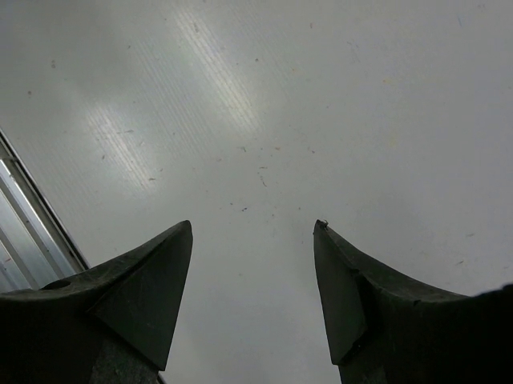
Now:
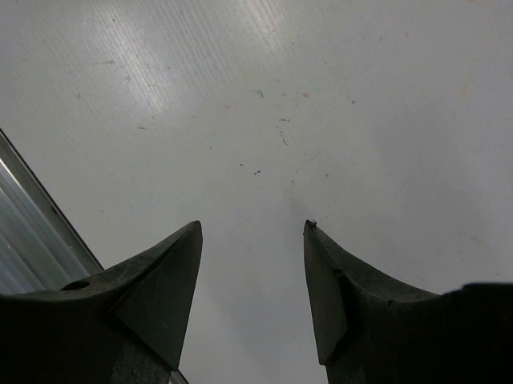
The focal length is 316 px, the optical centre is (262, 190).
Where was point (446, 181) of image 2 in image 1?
[392, 207]
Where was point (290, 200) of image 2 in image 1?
[272, 230]
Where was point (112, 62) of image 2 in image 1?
[131, 131]
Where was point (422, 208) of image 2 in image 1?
[377, 230]
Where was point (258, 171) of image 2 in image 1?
[245, 208]
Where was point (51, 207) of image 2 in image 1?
[71, 249]
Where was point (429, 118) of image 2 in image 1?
[370, 161]
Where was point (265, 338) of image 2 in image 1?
[259, 361]
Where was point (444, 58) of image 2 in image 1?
[373, 118]
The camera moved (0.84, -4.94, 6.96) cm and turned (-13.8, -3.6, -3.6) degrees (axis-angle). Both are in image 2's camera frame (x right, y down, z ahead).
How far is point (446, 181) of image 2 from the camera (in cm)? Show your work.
Match in image 1: (392, 207)
Lens distortion: small
Without the rotation = (392, 207) rotated by (13.8, 3.6, 3.6) degrees = (419, 139)
Disparity in y = 139 - 181 = -42 px
Pixels from centre = 139 - 190 = -51 px
Depth = (focal length * move down - pixels from centre * move ahead) / disparity = (316 * (-4.94) - (-51) * 6.96) / (-42) = (-1561.04 - (-354.96)) / (-42) = -1206.08 / (-42) = 28.7 cm
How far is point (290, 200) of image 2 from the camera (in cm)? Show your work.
Match in image 1: (272, 230)
Lens distortion: small
Without the rotation = (272, 230) rotated by (13.8, 3.6, 3.6) degrees = (292, 155)
Disparity in y = 155 - 200 = -45 px
Pixels from centre = 155 - 190 = -35 px
Depth = (focal length * move down - pixels from centre * move ahead) / disparity = (316 * (-4.94) - (-35) * 6.96) / (-45) = (-1561.04 - (-243.6)) / (-45) = -1317.44 / (-45) = 29.3 cm
